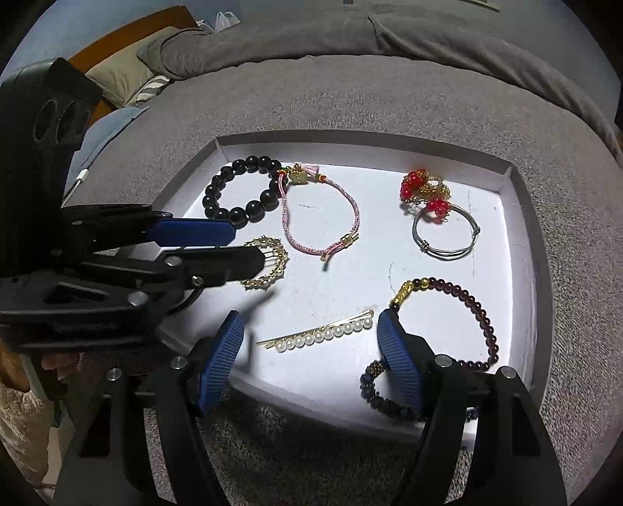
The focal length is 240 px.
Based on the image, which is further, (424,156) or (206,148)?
(206,148)

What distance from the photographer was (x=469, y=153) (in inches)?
5.66

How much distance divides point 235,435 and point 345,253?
13.3 centimetres

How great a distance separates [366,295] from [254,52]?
0.818 meters

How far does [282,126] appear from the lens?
10.76 inches

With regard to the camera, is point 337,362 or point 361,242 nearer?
point 337,362

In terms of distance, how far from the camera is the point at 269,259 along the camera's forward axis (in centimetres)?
16.6

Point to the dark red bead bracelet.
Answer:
(479, 311)

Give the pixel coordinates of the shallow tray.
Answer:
[522, 218]

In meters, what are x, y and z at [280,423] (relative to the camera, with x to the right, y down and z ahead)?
(-0.015, 0.090, 0.105)

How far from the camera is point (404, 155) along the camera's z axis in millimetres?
172

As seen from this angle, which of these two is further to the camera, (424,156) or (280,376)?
(424,156)

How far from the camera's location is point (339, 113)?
263 mm

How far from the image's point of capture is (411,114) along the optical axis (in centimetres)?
24.1

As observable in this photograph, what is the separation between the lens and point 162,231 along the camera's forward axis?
12.7 centimetres

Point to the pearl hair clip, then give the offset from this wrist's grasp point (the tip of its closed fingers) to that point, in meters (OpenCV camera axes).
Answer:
(323, 335), offset (0.007, 0.008, 0.000)

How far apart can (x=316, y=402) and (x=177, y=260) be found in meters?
0.098

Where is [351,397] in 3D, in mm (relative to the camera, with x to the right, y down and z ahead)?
(23, 74, 107)

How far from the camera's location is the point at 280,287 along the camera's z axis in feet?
0.501

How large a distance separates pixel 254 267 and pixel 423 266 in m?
0.101
